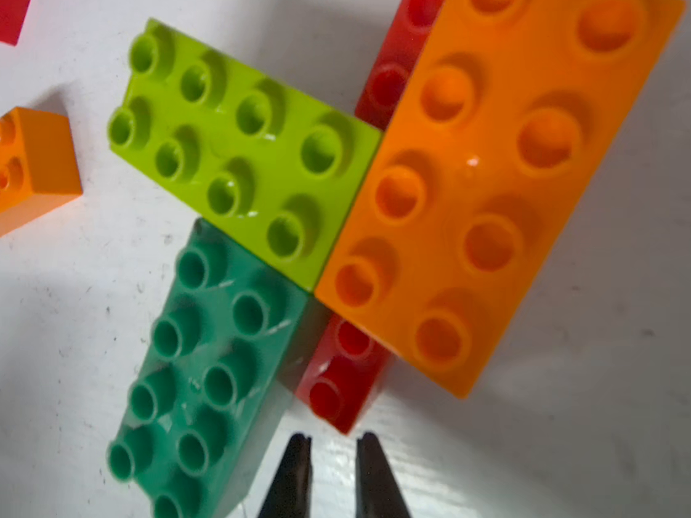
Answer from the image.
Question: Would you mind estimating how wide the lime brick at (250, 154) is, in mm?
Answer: Side to side, the width of the lime brick at (250, 154) is about 30 millimeters.

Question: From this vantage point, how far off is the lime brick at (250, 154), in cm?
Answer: The depth of the lime brick at (250, 154) is 8.5 centimeters.

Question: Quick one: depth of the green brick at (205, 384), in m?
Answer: In this image, the depth of the green brick at (205, 384) is roughly 0.086 meters.

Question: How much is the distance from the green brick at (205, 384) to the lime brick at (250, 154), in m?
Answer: Measured in 3D, the distance from the green brick at (205, 384) to the lime brick at (250, 154) is 0.045 meters.

